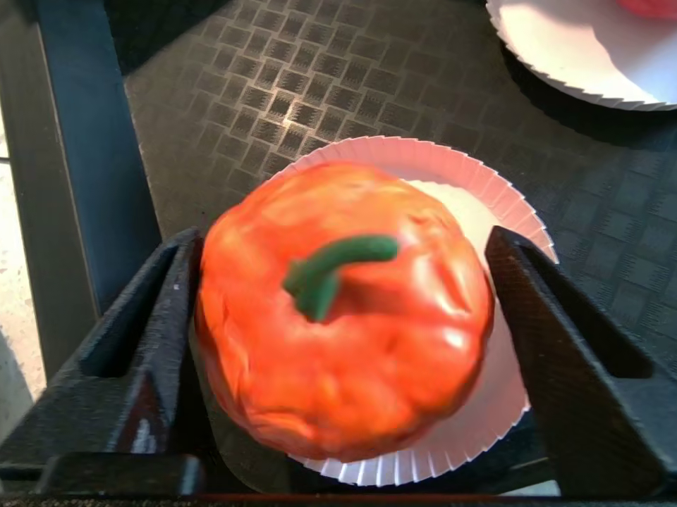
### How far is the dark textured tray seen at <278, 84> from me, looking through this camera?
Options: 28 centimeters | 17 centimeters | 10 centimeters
17 centimeters

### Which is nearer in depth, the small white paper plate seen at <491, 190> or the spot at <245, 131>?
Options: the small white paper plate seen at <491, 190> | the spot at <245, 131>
the small white paper plate seen at <491, 190>

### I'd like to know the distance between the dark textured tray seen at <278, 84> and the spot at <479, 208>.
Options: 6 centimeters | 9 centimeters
9 centimeters

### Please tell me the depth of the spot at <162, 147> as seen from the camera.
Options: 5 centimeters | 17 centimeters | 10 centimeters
17 centimeters

